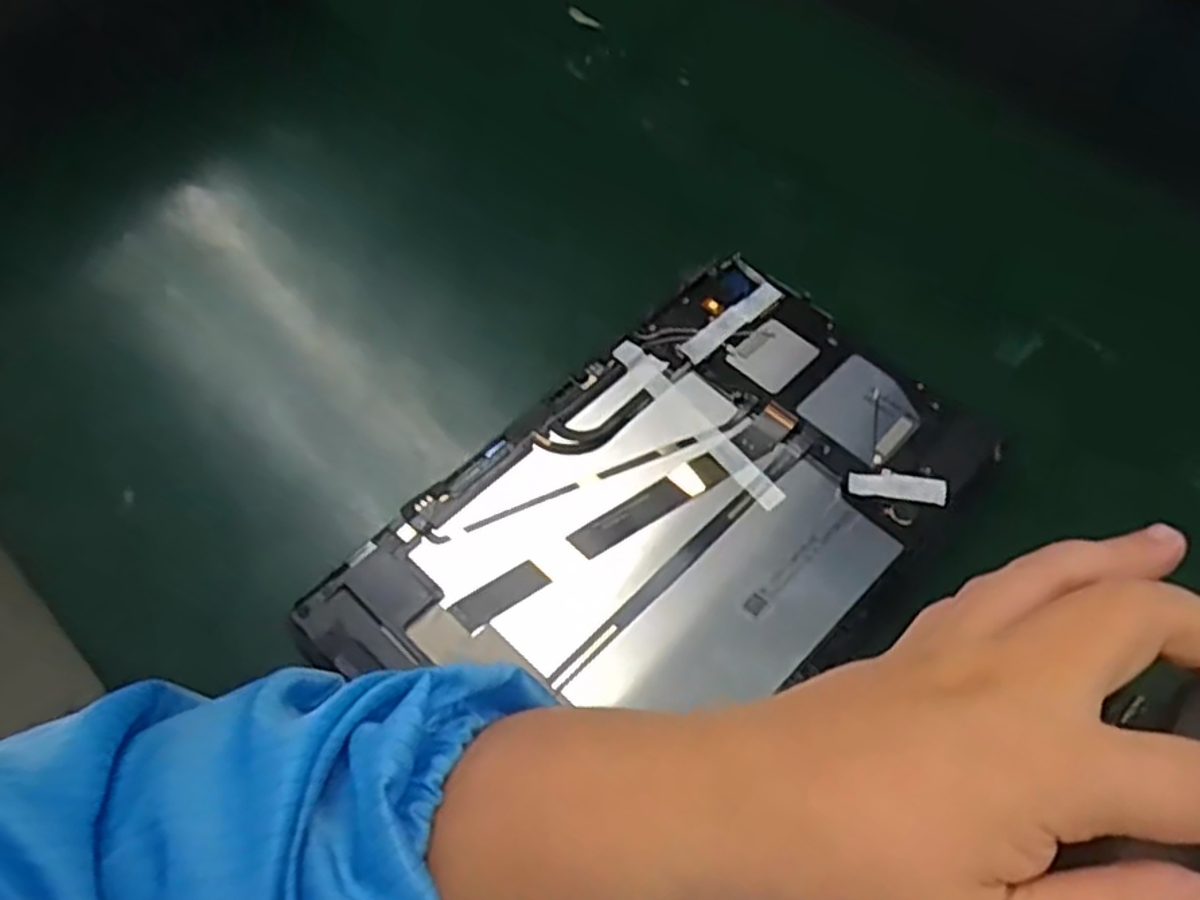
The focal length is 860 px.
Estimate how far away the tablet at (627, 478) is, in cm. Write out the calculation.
Opposite edges: (329, 671), (807, 299)
Real span ≈ 22.4 cm
Span in pixels = √((807 - 329)² + (671 - 299)²) = 606 px
Depth = focal length · real span / span in pixels = 860 · 22.4 / 606 = 31.8 cm
